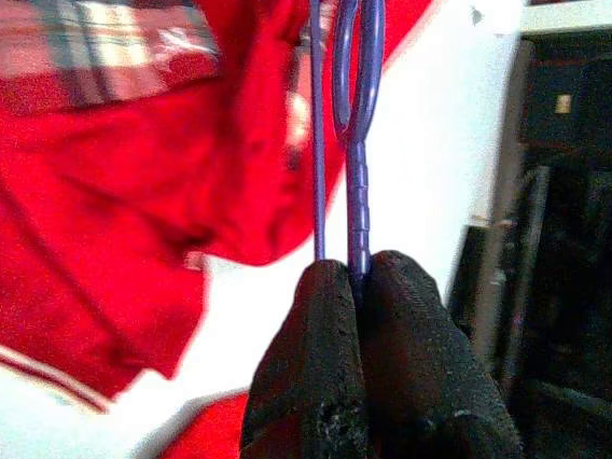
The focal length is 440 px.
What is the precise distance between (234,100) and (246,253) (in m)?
0.068

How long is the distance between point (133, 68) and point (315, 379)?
5.80 inches

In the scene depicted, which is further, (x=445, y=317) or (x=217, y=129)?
(x=217, y=129)

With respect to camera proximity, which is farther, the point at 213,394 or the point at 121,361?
the point at 213,394

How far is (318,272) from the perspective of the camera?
86mm

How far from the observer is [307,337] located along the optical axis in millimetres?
67

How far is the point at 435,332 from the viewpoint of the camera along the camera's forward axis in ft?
0.221

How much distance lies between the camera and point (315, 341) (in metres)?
0.066

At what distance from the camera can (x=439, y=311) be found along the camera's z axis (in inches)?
2.85

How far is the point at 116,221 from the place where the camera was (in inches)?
7.11

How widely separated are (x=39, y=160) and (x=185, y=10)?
0.085 metres

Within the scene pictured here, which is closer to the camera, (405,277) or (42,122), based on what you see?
(405,277)

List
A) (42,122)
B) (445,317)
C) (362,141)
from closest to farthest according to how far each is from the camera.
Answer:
1. (445,317)
2. (362,141)
3. (42,122)

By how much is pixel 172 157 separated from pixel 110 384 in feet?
0.376

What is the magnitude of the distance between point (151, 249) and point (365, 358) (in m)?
0.146

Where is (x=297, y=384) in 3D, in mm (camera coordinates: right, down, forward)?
(-1, 21, 61)

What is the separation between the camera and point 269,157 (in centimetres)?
19.4

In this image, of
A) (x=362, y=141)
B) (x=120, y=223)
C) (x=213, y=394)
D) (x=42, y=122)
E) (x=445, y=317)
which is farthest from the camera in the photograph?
(x=213, y=394)

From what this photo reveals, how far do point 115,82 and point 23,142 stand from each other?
1.45 inches

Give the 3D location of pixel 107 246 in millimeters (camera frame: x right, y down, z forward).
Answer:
(-80, 7, 180)

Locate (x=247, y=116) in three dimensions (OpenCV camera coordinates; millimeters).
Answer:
(-25, -47, 186)

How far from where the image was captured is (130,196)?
176 millimetres

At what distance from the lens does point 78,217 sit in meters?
0.169
